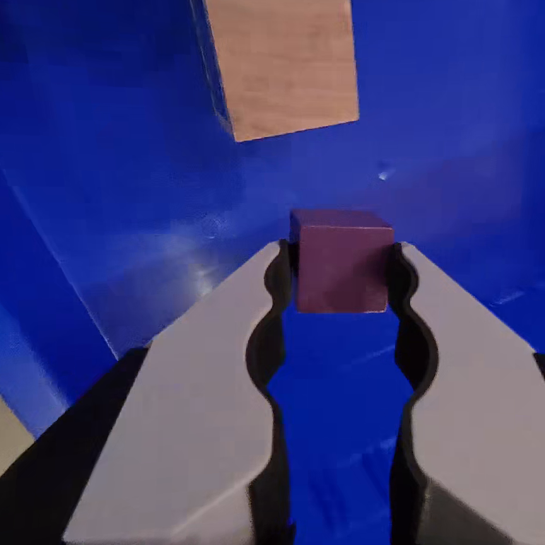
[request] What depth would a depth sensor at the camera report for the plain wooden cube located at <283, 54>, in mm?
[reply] 142 millimeters
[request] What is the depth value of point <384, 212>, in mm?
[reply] 216 millimeters
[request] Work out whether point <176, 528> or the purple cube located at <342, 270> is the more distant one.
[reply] the purple cube located at <342, 270>
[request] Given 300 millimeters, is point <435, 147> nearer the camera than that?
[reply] yes
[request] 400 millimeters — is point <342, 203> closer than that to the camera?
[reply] yes
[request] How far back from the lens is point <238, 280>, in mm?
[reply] 116 millimeters
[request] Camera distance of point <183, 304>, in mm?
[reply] 212 millimeters
